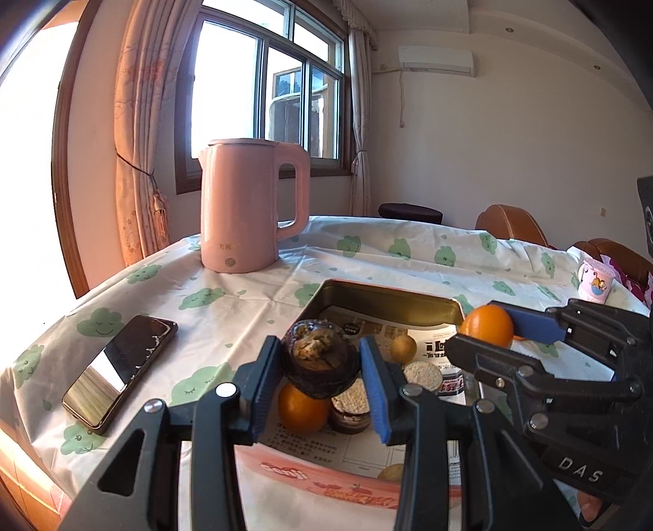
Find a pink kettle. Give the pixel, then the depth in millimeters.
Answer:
[248, 208], 366 millimeters

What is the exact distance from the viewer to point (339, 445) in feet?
0.47

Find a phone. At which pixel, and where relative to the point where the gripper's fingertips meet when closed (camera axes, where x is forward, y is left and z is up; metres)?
[122,367], offset (0.043, 0.190, -0.050)

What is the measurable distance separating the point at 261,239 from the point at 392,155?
7.980 ft

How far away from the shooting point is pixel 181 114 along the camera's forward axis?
0.78m

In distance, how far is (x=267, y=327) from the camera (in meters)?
0.26

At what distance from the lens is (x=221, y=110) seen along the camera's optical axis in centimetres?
104.9

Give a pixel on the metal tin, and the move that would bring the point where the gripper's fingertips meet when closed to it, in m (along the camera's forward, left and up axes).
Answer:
[388,296], offset (0.130, -0.074, 0.017)

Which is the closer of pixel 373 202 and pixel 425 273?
pixel 425 273

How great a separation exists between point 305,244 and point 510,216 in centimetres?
142.1

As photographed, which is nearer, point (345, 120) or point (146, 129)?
point (146, 129)

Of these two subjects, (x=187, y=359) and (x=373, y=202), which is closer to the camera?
(x=187, y=359)

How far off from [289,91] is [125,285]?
1.83 meters

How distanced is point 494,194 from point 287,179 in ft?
6.55

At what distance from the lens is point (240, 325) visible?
0.26 m

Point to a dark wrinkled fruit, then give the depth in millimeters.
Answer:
(320, 361), 105 millimeters

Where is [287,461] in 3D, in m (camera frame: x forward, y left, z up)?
(0.096, 0.015, -0.087)

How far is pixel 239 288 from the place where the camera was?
0.34 m

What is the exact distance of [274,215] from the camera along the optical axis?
1.338 ft

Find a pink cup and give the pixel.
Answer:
[596,282]

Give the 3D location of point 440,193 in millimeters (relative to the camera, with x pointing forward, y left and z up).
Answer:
(2222, -1234, 876)

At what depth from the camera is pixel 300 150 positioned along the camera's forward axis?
37.1cm
